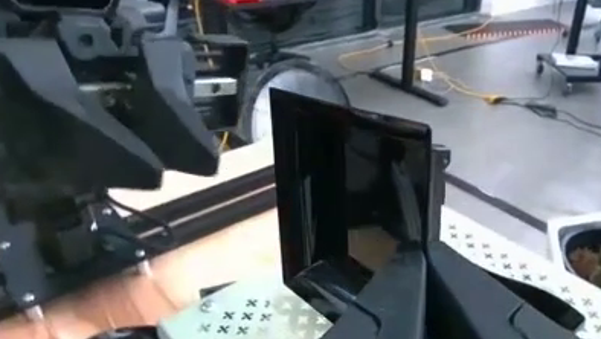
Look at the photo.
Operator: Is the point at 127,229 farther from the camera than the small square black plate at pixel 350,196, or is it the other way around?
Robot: That would be the point at 127,229.
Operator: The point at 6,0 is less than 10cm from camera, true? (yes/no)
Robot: No
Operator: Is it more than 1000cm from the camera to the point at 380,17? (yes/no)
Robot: No
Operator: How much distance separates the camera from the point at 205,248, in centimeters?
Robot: The point at 205,248 sits about 60.8cm away.
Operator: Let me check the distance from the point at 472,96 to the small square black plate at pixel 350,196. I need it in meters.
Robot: It's about 3.410m.
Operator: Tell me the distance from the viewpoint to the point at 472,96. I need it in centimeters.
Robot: The camera is 329.0cm from the point at 472,96.
